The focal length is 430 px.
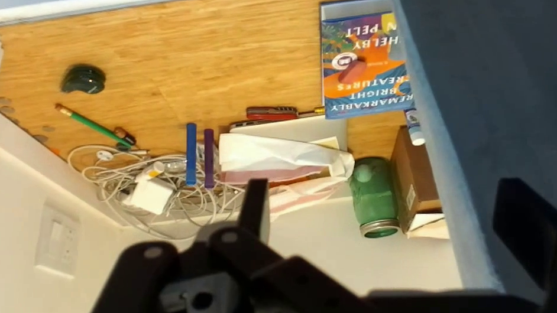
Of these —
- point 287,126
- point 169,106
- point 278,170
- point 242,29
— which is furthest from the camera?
point 278,170

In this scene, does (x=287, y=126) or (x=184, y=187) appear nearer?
(x=287, y=126)

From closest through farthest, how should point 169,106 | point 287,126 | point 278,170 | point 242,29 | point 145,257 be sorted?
point 145,257, point 242,29, point 169,106, point 287,126, point 278,170

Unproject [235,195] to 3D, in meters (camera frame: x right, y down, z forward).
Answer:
(-0.097, 0.088, 0.998)

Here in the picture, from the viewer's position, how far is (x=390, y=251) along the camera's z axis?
1.04 meters

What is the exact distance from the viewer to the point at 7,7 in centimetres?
56.2

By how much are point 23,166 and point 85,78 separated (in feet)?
0.79

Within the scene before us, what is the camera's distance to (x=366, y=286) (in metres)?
1.02

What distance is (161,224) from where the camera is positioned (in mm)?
1068

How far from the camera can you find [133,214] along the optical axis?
3.406ft

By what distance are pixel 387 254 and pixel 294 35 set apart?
63.6 centimetres

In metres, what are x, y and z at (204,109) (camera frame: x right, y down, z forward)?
(-0.131, -0.084, 0.776)

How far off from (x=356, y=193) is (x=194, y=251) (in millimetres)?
973

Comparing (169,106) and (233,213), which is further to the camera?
(233,213)

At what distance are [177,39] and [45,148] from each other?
0.39 meters

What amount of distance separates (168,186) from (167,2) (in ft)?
1.59

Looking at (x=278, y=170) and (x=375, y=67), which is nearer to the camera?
(x=375, y=67)

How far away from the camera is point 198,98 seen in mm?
745

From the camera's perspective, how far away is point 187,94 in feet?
2.41

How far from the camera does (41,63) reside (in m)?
0.64

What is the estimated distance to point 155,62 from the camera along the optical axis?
2.151 ft

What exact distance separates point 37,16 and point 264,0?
0.962ft

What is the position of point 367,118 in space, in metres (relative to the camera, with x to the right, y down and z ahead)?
(0.183, -0.077, 0.878)
